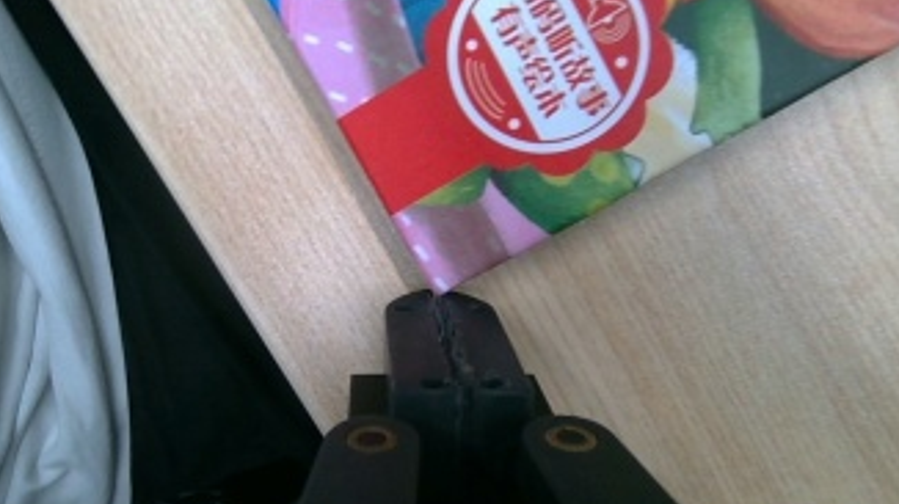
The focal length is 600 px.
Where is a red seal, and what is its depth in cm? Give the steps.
Position in the image: (547, 70)
Edges: (368, 102), (662, 38)
Apparent span = sqrt((662 - 368)^2 + (102 - 38)^2) = 301 px
Real span: about 4.3 cm
Distance = focal length * real span / apparent span = 600 * 4.3 / 301 = 8.6 cm
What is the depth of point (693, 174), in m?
0.102
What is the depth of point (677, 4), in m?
0.085
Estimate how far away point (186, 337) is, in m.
0.192
